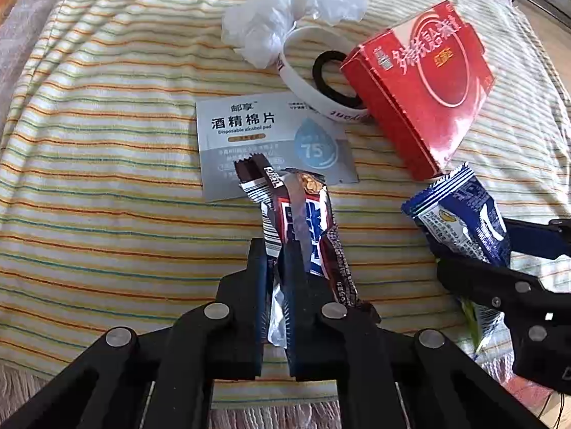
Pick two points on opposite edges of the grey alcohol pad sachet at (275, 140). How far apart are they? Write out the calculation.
Actual span ≈ 7.8 cm
Endpoints: (198, 151), (344, 132)
Apparent span = √((344 - 198)² + (151 - 132)²) = 147 px
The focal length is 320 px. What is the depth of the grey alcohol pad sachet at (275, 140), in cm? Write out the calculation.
Distance = focal length · actual span / apparent span = 320 · 7.8 / 147 = 17.0 cm
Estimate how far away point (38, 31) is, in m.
0.179
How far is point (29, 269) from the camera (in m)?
0.113
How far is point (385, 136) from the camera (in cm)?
17.3
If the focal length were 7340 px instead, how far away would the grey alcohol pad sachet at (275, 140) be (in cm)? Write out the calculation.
Distance = focal length · actual span / apparent span = 7340 · 7.8 / 147 = 389.5 cm
